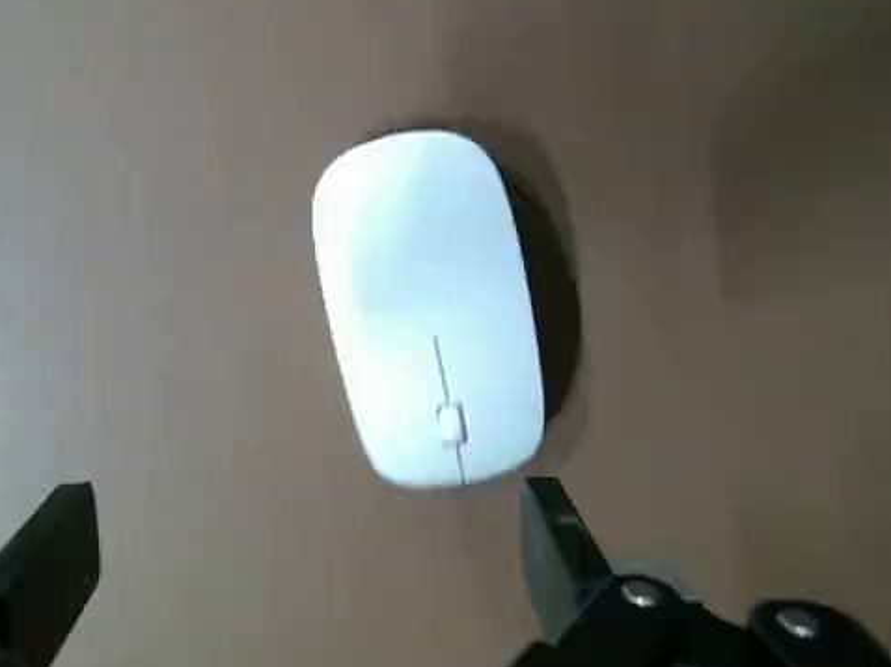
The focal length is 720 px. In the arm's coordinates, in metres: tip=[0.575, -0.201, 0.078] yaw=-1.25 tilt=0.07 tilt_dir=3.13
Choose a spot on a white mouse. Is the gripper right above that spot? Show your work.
White mouse: at (412, 220)
Where the gripper would land: (335, 357)
Error right in the image ≈ 0.023 m
Error up in the image ≈ 0.048 m
Image right, in the arm's axes = (cos(yaw), sin(yaw)) = (cos(-1.25), sin(-1.25)) = (0.315, -0.949)
Image up, in the arm's axes = (-sin(yaw), cos(yaw)) = (0.949, 0.315)
Move = error right × image right + error up × image up = 0.023 × (0.315, -0.949) + 0.048 × (0.949, 0.315) = (0.053, -0.007) m
New position = tip + move = (0.575, -0.201) + (0.053, -0.007) = (0.628, -0.208) m
Distance to move = √(0.053² + (-0.007)²) = 0.053 m
Lined up (within 0.02 m)? 0.053 ≥ 0.02, so no
